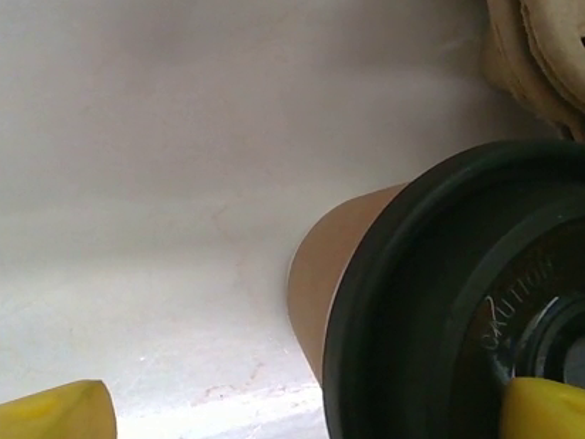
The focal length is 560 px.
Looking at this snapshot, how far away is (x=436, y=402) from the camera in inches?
3.48

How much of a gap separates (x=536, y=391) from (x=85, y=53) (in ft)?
0.521

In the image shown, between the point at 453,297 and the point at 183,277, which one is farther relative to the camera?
the point at 183,277

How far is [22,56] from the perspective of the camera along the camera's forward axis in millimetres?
172

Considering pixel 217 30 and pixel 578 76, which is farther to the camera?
pixel 217 30

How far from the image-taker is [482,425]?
3.67 inches

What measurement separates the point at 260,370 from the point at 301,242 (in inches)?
1.83

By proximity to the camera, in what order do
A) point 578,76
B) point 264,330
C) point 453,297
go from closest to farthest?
point 453,297, point 578,76, point 264,330

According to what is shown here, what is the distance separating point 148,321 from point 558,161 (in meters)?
0.134

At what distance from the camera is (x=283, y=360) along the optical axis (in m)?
0.197

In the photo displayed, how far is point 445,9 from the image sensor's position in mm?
205

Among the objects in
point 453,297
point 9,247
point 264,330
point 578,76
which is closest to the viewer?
point 453,297

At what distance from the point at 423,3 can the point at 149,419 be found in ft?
0.575

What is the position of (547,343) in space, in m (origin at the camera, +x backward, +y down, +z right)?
(-0.095, 0.021, 0.043)

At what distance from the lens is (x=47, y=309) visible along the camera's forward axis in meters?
0.178

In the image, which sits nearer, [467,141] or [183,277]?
[183,277]

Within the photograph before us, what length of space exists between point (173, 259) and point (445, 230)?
0.361 ft

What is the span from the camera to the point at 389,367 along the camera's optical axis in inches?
3.72

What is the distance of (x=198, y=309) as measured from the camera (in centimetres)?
18.9

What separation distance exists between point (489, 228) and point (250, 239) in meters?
0.109

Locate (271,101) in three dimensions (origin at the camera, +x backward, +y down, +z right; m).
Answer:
(-0.191, -0.041, -0.007)

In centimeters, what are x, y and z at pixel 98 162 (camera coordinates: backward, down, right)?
(-17.9, -1.8, -6.2)

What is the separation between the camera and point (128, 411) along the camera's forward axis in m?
0.185
